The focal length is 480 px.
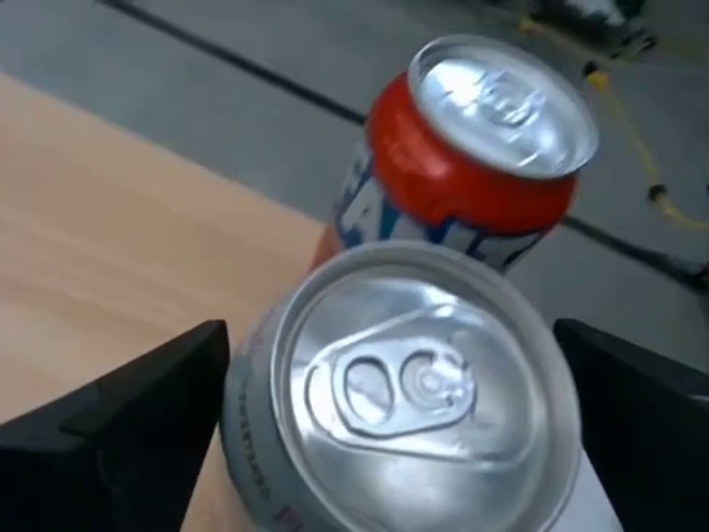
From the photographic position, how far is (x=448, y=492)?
73 mm

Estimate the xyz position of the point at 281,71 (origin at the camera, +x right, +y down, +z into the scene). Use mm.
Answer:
(-276, -732, 1791)

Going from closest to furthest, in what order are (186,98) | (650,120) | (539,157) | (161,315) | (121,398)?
(121,398)
(539,157)
(161,315)
(186,98)
(650,120)

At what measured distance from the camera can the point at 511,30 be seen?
244.9 cm

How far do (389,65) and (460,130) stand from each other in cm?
205.3

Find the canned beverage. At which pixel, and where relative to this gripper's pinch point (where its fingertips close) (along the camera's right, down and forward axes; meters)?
(405, 392), offset (-0.001, 0.002, -0.031)

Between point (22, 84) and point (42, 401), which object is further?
point (22, 84)

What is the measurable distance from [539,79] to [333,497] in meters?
0.117

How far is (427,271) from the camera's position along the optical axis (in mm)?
92

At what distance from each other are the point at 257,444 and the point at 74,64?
6.038 feet

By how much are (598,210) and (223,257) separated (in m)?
1.997

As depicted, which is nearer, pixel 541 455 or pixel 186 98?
pixel 541 455

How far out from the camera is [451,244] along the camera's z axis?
4.86 inches

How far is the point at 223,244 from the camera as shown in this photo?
22.4 cm

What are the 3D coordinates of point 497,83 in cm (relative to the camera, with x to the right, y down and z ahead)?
(3.7, -4.8, 12.5)

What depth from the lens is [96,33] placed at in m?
1.633

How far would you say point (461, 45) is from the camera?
0.423 feet

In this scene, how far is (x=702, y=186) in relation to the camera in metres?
2.226
